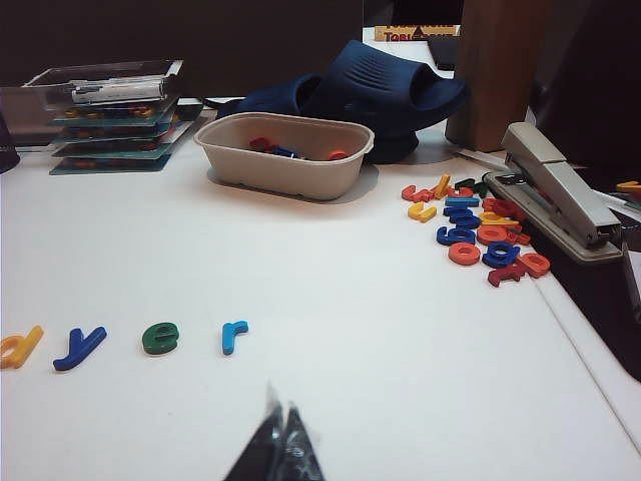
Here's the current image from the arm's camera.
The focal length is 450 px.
### Left or right: where is the stapler at (557,190) relative to the jaws?
A) right
B) left
A) right

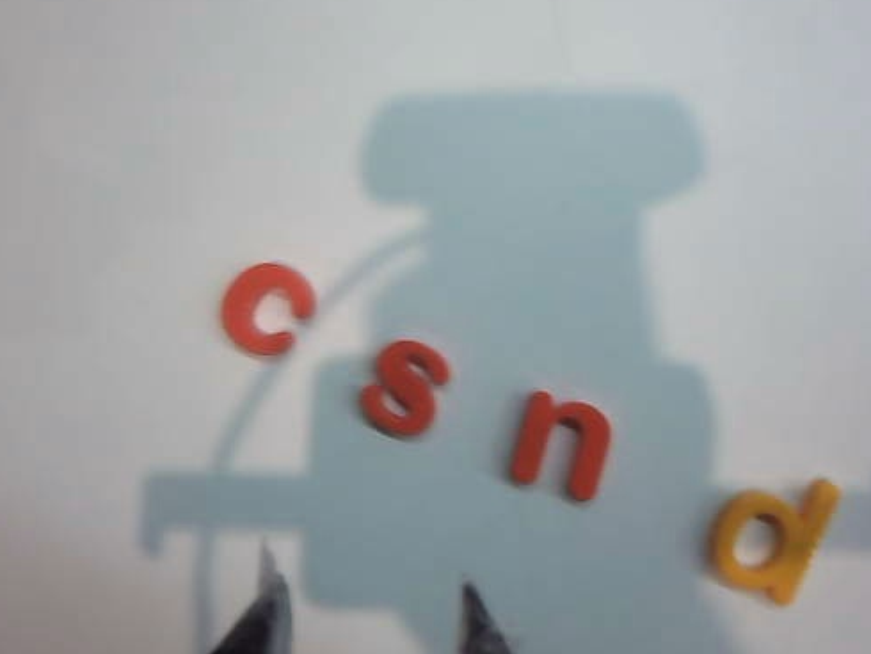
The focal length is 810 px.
### Left or right: where is the yellow letter at (774,539) relative to the jaws?
A) right
B) left
A) right

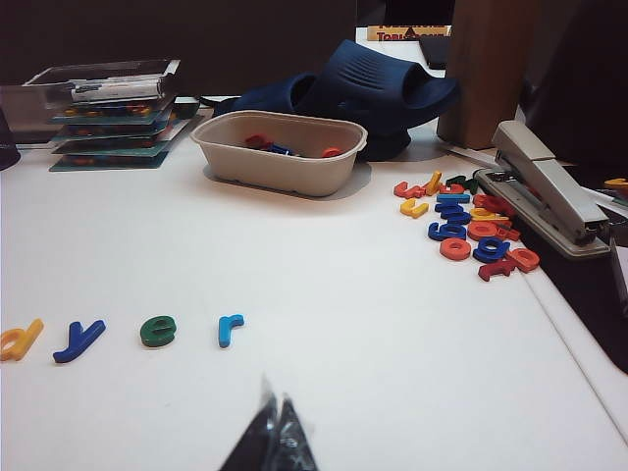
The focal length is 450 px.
### Left or right: where is the grey stapler at (549,191) relative to the jaws?
A) right
B) left
A) right

